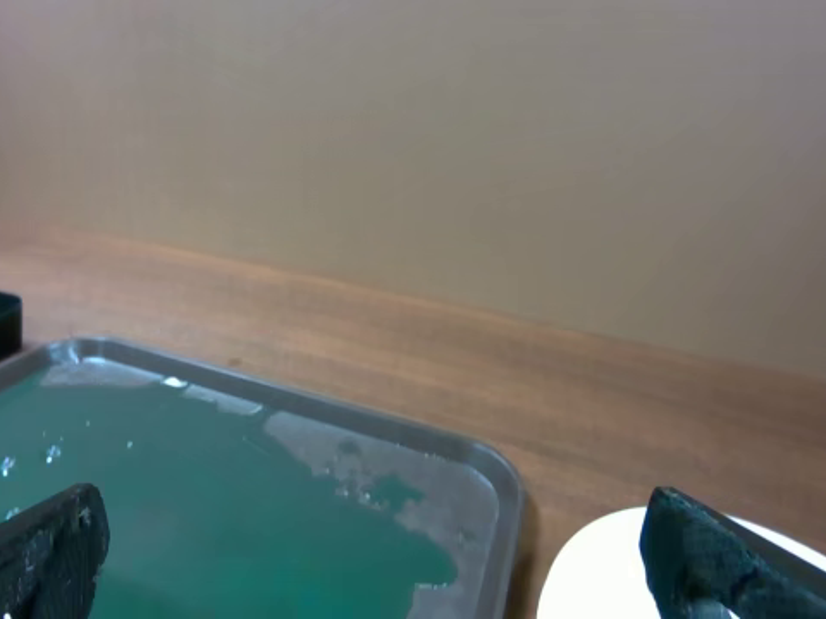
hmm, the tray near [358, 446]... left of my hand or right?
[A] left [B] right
A
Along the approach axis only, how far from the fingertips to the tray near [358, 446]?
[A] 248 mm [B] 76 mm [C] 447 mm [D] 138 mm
A
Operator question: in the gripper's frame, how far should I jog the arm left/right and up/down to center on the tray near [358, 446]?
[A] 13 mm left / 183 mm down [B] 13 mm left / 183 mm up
A
